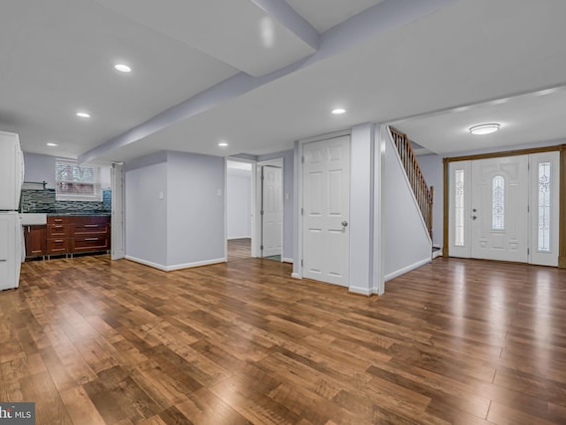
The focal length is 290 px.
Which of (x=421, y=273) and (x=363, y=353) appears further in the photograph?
(x=421, y=273)

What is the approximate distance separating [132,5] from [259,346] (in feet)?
7.81

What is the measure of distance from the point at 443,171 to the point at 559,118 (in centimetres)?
263

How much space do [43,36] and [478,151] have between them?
23.3 ft

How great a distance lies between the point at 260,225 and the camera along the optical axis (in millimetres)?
6659

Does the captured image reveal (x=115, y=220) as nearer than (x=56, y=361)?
No

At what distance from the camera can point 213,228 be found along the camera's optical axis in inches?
230

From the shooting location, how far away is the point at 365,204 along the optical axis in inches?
147

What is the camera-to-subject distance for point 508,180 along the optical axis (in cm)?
579

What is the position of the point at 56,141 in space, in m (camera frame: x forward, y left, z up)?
(5.41, 4.22, 1.31)

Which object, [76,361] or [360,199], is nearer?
[76,361]

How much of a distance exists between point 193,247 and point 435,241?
5.40 meters

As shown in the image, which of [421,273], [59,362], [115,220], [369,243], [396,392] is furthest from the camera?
[115,220]

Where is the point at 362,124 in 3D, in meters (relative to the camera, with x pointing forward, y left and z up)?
(3.72, -1.03, 1.13)

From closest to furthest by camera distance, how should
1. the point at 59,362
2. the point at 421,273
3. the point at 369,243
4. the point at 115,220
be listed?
1. the point at 59,362
2. the point at 369,243
3. the point at 421,273
4. the point at 115,220

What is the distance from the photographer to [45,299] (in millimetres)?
3515

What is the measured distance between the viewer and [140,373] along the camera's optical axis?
6.23 ft

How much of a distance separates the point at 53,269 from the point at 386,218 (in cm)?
590

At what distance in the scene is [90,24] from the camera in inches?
77.0

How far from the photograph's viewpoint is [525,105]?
3426mm

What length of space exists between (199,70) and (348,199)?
243cm

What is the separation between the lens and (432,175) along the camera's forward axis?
674cm

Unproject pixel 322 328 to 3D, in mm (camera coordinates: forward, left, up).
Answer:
(2621, -361, -1055)
